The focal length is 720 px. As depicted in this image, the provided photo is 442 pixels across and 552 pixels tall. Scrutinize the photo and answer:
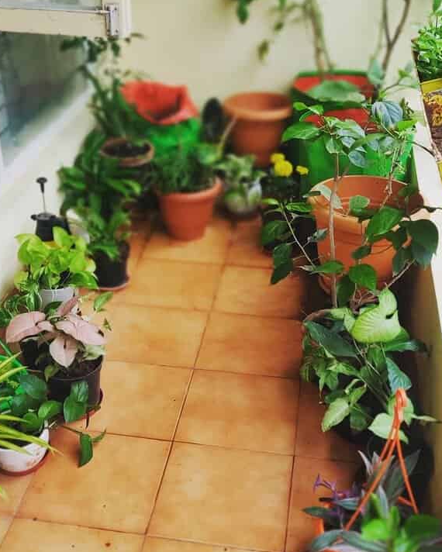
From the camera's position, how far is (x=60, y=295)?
2.59 meters

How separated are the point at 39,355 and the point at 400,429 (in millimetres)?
1172

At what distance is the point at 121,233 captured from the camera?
3.32 meters

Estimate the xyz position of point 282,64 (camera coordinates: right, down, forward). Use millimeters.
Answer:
(321, -1105, 3855)

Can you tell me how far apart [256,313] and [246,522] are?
1072 mm

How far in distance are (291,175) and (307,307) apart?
72cm

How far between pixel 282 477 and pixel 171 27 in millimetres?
2549

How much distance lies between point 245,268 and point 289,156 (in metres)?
0.70

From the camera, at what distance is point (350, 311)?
89.1 inches

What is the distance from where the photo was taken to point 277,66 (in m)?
3.87

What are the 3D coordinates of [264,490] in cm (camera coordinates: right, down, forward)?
(13, 66, 219)

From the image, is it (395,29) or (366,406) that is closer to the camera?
(366,406)

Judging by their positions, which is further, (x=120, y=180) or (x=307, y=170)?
(x=120, y=180)

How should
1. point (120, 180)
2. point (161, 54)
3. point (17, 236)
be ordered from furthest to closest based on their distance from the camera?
point (161, 54) > point (120, 180) > point (17, 236)

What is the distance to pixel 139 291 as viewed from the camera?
3.15 m

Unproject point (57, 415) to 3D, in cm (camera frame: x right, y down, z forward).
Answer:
(-55, 47, 239)

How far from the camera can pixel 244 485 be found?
7.24 feet

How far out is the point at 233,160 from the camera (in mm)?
3613

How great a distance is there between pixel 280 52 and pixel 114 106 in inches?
36.2

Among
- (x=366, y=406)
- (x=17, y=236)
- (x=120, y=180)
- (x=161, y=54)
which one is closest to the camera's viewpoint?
(x=366, y=406)

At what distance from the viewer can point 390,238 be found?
6.75 ft

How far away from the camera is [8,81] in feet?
9.72

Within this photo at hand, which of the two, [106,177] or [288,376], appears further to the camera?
[106,177]
